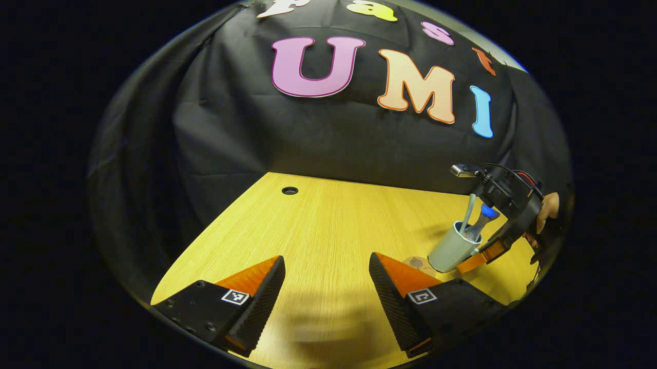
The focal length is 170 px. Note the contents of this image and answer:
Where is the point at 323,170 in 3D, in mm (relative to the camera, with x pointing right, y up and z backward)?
(-21, 68, -584)

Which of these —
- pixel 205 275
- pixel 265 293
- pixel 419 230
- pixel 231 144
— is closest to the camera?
pixel 265 293

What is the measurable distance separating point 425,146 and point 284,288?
64.7 centimetres

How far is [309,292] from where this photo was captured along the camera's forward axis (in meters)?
0.21

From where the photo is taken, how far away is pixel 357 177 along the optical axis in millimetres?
599

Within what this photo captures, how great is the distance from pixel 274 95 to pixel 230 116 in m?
0.18

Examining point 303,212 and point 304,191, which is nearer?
point 303,212

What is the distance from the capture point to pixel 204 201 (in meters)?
0.58

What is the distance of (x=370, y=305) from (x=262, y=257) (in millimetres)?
209

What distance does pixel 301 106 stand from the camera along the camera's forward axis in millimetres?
459

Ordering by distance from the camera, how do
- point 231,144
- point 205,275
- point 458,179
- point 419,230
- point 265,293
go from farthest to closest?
point 458,179
point 231,144
point 419,230
point 205,275
point 265,293

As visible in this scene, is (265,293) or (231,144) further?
(231,144)

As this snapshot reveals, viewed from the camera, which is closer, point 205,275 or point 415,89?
point 205,275

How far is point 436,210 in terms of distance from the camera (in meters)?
0.48

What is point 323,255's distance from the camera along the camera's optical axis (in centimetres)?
28.6

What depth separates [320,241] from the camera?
0.32 m

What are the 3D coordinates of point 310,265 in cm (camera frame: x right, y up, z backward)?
(-3.2, -15.7, -26.2)

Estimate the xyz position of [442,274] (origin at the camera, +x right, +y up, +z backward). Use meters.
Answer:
(0.233, -0.204, -0.231)

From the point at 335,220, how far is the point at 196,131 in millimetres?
605

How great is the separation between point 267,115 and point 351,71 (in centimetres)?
31.7

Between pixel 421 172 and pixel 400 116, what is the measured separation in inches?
10.41

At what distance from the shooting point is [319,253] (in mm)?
289

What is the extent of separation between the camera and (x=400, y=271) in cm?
10.3
